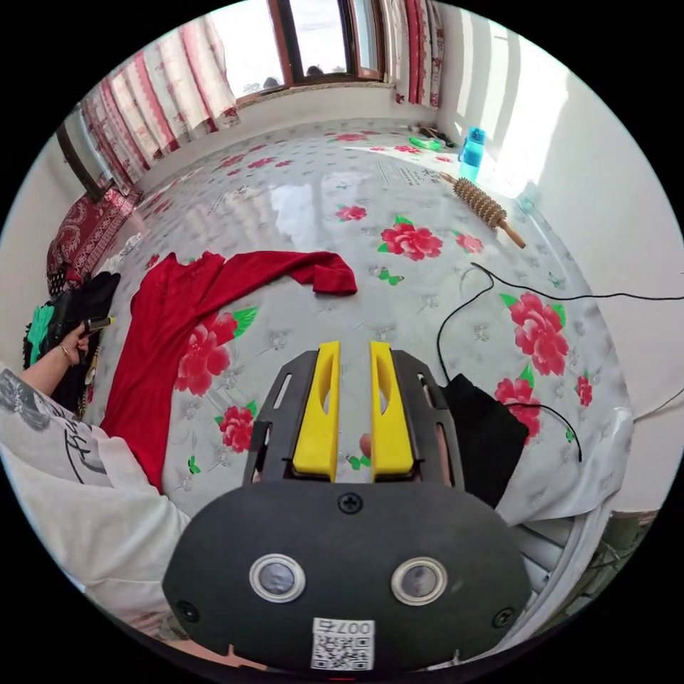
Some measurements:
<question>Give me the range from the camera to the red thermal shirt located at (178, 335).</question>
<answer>About 50 cm from the camera.</answer>
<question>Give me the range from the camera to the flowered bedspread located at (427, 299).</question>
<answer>About 49 cm from the camera.</answer>
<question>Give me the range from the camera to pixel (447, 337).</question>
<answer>About 46 cm from the camera.</answer>
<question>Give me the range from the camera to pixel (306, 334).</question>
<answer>About 48 cm from the camera.</answer>
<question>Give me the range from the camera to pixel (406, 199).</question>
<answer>About 66 cm from the camera.</answer>
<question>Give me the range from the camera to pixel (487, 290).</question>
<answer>About 48 cm from the camera.</answer>
